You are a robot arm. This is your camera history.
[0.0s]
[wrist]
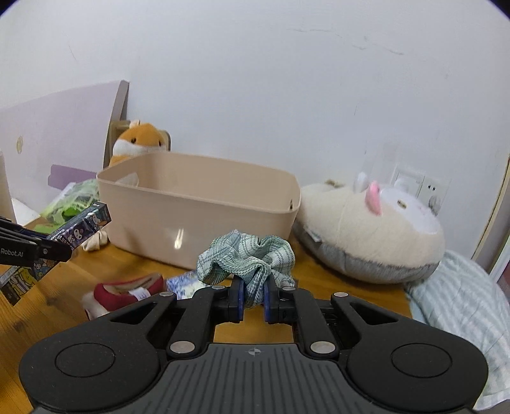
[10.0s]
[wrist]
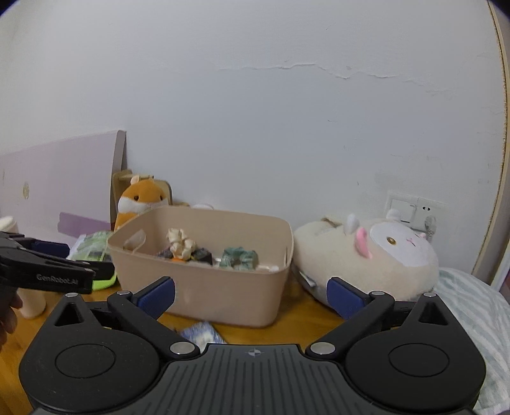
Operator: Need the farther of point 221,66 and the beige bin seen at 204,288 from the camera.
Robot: point 221,66
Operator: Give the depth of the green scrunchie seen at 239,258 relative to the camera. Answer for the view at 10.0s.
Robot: about 48.1 cm
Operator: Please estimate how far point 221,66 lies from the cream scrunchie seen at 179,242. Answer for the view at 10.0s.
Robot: about 45.5 cm
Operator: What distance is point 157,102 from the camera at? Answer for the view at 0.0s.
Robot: about 57.8 cm
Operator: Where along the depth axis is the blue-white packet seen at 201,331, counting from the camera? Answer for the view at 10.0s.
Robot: about 30.9 cm
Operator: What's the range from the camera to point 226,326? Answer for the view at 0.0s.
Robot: about 25.1 cm
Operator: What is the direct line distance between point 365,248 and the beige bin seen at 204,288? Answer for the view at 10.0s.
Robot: about 23.4 cm
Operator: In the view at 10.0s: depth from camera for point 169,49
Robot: about 52.3 cm
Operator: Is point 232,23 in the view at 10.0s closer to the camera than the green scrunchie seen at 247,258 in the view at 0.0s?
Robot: no
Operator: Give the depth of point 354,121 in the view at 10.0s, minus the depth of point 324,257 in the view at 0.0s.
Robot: 14.3 cm
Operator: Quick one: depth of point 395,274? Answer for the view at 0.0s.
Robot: about 29.1 cm
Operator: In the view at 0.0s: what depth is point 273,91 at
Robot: about 50.6 cm
